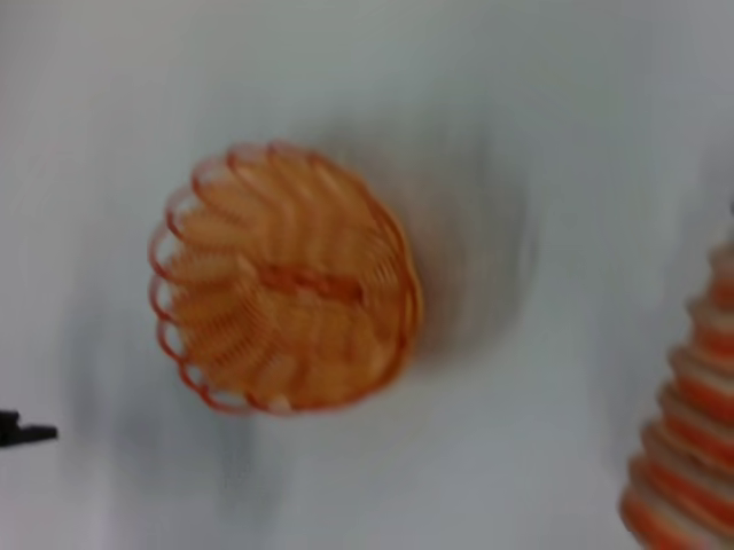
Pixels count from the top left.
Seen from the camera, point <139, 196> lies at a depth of 51.0 cm.
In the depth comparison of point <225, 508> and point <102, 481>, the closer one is point <225, 508>.
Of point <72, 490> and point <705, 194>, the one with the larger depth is point <72, 490>.
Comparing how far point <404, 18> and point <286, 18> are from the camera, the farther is point <286, 18>.
